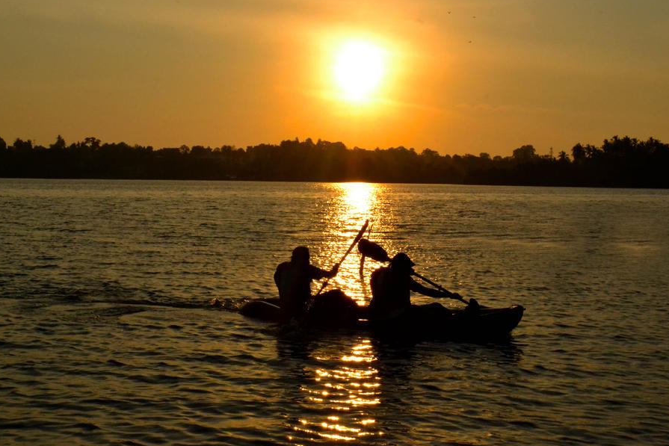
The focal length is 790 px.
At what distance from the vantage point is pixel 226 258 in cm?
3614

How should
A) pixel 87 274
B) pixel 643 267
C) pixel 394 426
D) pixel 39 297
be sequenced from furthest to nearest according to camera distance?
pixel 643 267
pixel 87 274
pixel 39 297
pixel 394 426

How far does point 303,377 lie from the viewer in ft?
47.3

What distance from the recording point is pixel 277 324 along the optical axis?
19.4 m

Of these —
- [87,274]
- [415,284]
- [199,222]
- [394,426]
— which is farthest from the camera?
[199,222]

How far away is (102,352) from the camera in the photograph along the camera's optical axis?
52.8ft

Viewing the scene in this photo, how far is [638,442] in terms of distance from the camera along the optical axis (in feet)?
36.4

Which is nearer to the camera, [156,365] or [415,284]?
[156,365]

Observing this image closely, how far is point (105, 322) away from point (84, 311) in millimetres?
1853

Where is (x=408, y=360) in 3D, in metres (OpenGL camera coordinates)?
(1.51, -2.80, -16.02)

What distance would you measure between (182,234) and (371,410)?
39.4 meters

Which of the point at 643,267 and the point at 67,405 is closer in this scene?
the point at 67,405

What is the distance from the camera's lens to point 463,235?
5517 centimetres

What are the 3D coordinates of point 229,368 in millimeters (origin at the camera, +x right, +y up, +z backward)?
(-1982, -2761, -14914)

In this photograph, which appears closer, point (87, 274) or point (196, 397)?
point (196, 397)

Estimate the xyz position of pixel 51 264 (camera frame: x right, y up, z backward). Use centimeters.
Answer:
(-1155, -168, -3227)

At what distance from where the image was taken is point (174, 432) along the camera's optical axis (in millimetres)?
11133

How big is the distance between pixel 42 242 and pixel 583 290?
1122 inches

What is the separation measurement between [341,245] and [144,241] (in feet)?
38.1

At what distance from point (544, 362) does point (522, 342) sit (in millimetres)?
1942

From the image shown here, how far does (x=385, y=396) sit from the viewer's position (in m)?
13.3

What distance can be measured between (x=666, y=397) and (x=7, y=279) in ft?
70.9

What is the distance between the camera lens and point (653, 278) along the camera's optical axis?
3103cm
